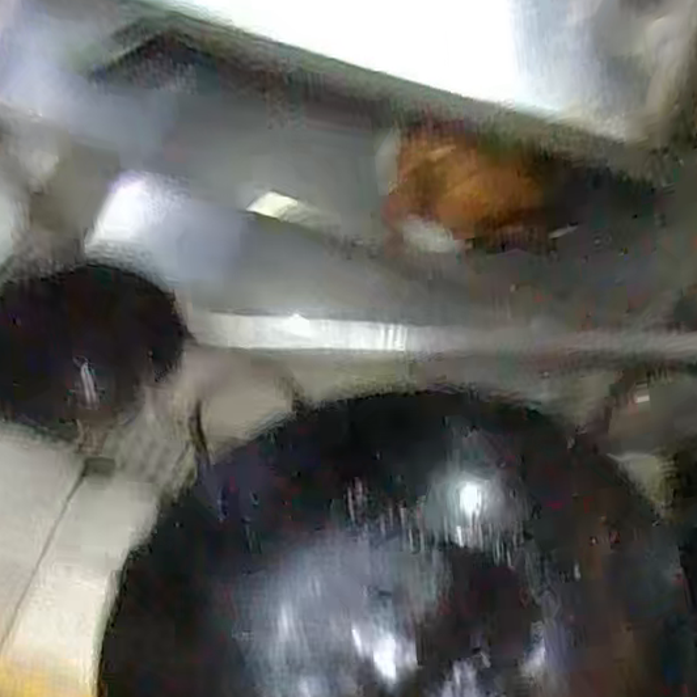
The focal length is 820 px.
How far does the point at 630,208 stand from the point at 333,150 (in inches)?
20.27

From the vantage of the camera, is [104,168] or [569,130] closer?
[569,130]

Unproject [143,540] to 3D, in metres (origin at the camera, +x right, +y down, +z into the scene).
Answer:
(-0.152, 0.144, 0.610)

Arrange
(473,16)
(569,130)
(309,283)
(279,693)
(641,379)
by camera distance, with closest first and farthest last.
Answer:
(641,379) → (279,693) → (569,130) → (473,16) → (309,283)

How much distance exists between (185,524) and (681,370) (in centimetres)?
37.2

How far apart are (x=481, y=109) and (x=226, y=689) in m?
0.460

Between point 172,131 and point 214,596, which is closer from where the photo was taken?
point 214,596

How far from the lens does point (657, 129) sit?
60.6cm

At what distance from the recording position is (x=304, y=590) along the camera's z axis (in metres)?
0.612

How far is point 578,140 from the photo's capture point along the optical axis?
62.3cm

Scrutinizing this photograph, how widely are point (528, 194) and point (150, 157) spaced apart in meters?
0.714

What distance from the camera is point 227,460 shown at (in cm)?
65.2

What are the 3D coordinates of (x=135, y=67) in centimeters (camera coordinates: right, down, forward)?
(-23.9, -30.9, 104.9)

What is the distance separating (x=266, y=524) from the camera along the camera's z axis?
637mm

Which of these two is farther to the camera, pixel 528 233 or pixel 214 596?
pixel 528 233

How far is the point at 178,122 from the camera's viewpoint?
1.152 m

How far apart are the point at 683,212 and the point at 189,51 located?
23.13 inches

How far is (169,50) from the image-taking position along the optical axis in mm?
997

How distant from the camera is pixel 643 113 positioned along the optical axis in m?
0.602

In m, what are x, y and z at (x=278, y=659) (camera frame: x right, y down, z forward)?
(-0.052, 0.227, 0.577)

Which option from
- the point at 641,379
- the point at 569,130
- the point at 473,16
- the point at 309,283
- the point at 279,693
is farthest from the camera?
the point at 309,283

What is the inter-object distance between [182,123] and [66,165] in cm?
19.4

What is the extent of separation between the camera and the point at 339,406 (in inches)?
26.19
